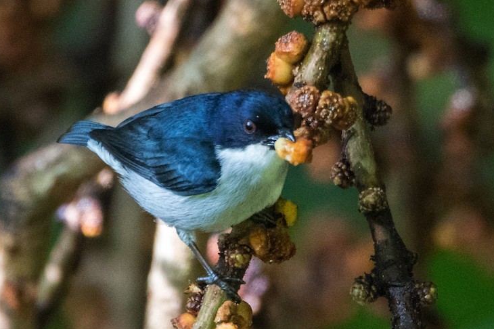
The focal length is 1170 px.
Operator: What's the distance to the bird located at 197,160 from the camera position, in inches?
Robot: 17.2 in
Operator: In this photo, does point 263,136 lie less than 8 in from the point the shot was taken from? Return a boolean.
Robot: False
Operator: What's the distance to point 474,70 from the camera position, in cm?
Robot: 54.8 cm
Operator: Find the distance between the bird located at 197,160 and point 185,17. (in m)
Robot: 0.078 m
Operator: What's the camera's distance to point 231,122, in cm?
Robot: 42.6 cm
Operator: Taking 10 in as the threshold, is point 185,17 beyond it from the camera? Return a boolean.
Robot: True
